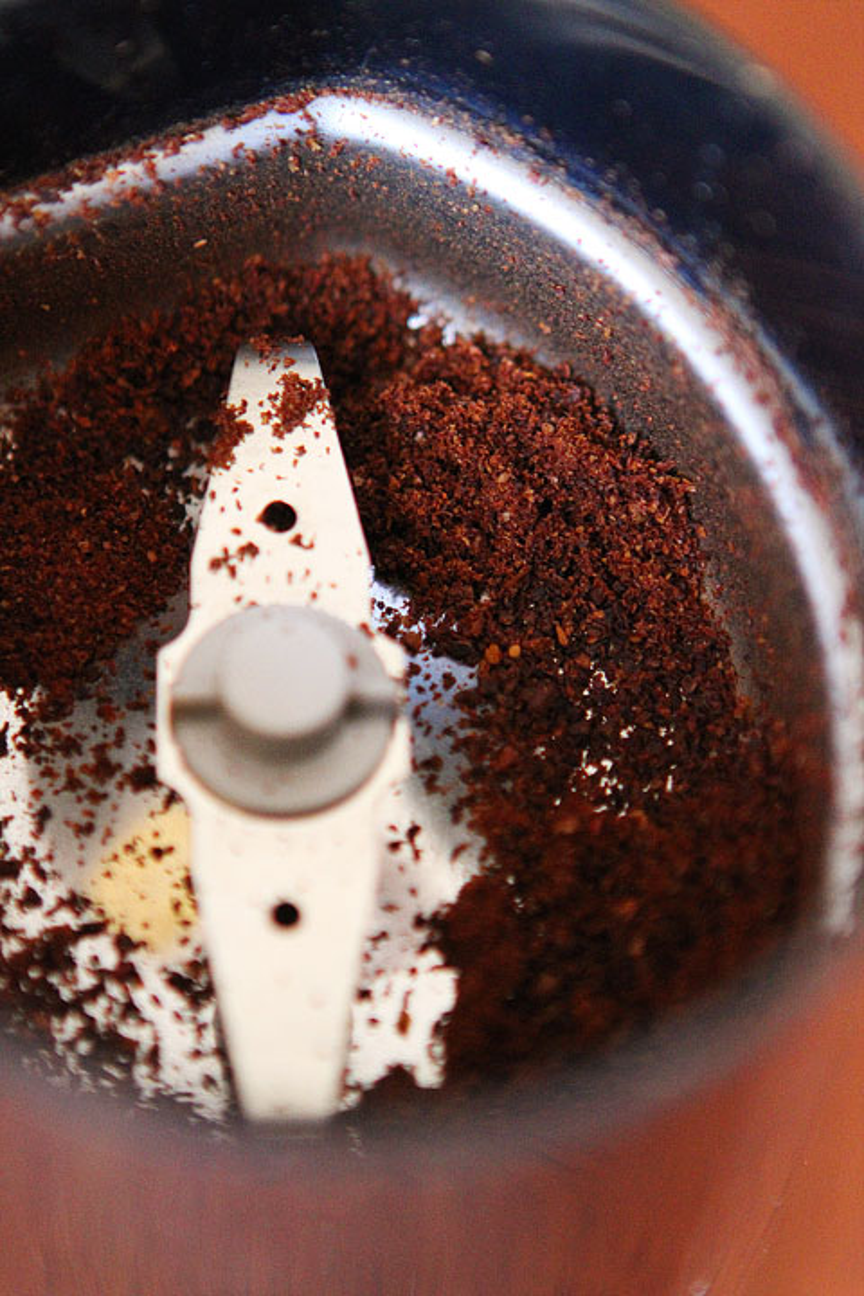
The grinder blade at x=281, y=738 — how long is it? No need to be exact.
57 mm
how far away is the grinder blade at x=281, y=738 from the camera in this shot
No need to be exact.
116 mm
Teleop here, how wide is the grinder blade at x=281, y=738 so I can set the jaws? No need to be exact.
18 mm
